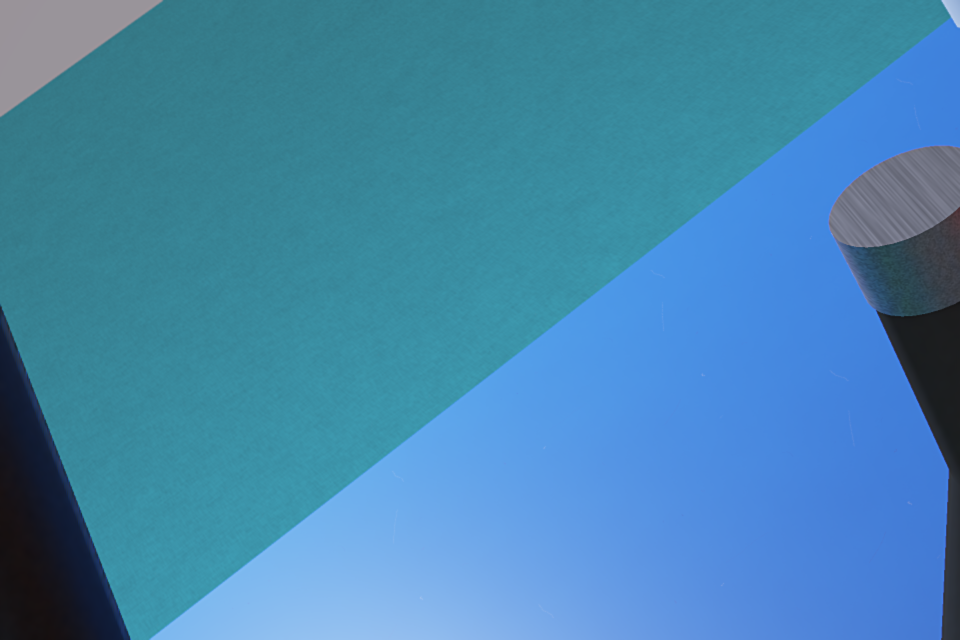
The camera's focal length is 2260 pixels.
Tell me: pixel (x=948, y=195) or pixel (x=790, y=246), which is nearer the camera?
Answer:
Pixel (x=948, y=195)
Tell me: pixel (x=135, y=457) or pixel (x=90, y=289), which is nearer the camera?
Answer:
Pixel (x=135, y=457)
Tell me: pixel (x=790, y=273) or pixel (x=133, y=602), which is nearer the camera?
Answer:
Pixel (x=790, y=273)
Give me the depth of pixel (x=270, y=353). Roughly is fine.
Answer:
About 3.3 m
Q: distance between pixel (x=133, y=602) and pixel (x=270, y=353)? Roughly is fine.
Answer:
About 0.5 m
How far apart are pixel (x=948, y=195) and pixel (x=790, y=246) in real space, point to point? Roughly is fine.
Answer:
About 0.6 m
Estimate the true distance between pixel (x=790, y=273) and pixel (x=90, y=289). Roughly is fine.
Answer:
About 2.9 m
